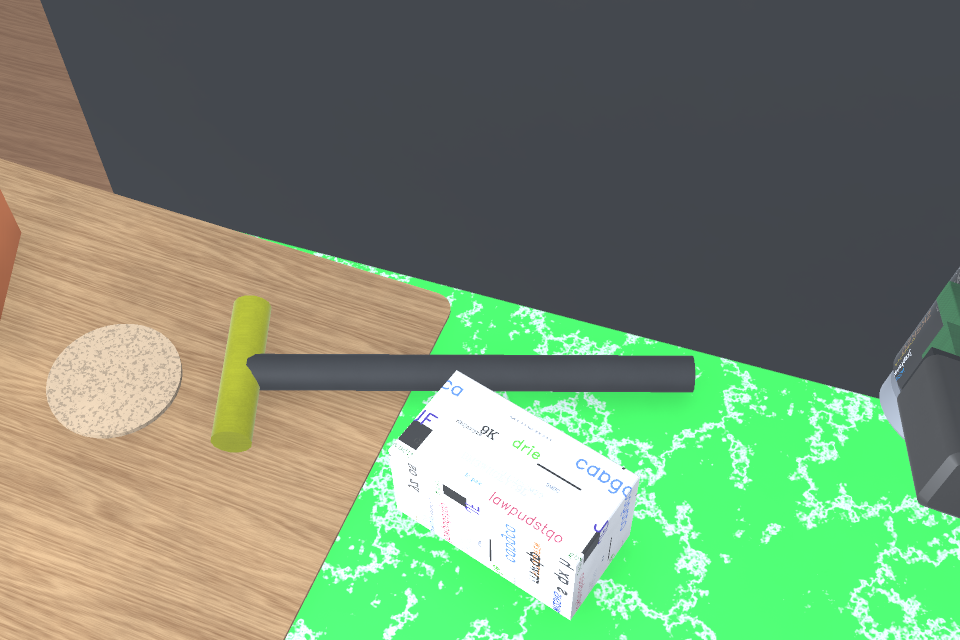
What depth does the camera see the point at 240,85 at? The depth is 133.2 cm.
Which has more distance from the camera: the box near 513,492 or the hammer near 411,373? The more distant is the hammer.
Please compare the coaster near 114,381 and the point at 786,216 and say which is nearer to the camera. The coaster near 114,381 is nearer the lens.
